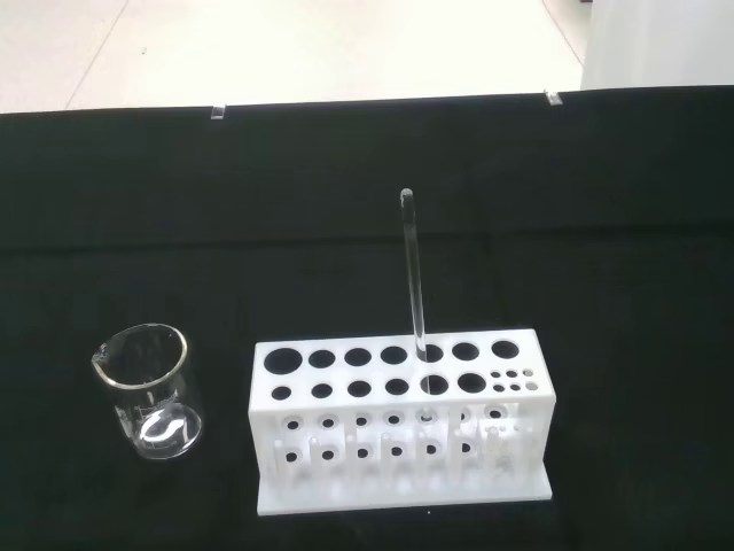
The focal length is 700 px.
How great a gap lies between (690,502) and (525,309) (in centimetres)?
23.5

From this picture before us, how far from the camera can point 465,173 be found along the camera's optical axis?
90.3 cm

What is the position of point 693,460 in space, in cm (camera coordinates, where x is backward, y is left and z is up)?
(-57.7, -26.3, -15.1)

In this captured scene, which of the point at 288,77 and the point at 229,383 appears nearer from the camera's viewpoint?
the point at 229,383

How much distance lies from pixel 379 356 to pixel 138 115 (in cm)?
66.2

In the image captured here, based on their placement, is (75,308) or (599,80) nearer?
(75,308)

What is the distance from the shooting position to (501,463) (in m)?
0.561

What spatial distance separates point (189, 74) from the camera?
8.809ft

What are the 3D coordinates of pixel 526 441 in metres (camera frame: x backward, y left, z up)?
(-0.548, -0.122, -0.129)

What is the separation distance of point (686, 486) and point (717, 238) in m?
0.344

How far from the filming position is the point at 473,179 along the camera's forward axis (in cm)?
89.1

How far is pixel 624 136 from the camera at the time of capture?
0.966 metres

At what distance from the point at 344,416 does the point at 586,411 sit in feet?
0.748

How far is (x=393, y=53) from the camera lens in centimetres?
281.8

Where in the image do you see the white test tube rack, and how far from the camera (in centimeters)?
[401,419], 53.6 centimeters

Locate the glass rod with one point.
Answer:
(413, 277)

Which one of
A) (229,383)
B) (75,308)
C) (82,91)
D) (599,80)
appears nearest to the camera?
(229,383)

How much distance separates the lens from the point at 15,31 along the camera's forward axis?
2.993 m

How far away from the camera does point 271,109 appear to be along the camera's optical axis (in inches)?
40.93
